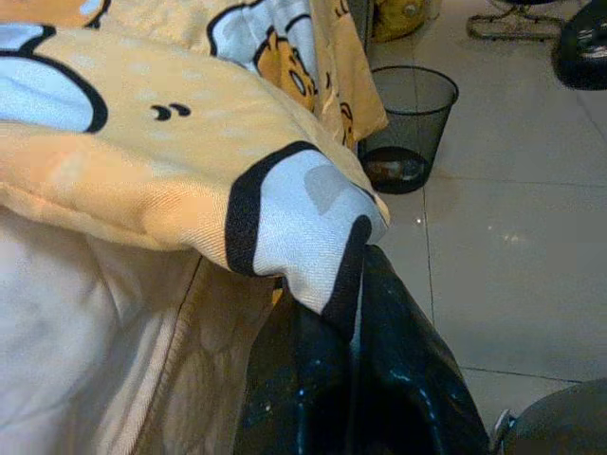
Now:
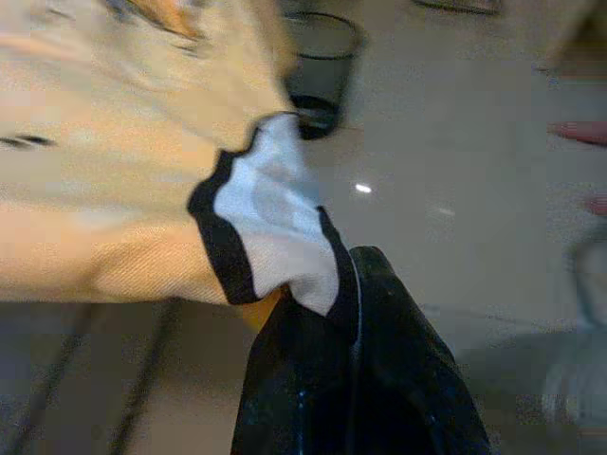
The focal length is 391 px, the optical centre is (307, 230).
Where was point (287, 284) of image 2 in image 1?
moved
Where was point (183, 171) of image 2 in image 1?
moved
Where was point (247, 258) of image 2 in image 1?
moved
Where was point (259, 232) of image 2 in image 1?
moved
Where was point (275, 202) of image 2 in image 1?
moved
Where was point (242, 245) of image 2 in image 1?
moved
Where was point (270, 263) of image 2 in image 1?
moved
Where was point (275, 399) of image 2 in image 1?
on the gripper
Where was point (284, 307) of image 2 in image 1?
on the gripper
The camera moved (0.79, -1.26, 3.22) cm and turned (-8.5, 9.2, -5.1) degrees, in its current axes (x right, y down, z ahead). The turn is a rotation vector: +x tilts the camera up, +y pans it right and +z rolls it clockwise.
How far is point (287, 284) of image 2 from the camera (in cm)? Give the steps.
Match in image 1: it moved, so can't triangulate
Depth ≈ 6.8 cm
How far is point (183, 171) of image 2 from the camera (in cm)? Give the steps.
Match in image 1: it moved, so can't triangulate
Depth ≈ 11.0 cm
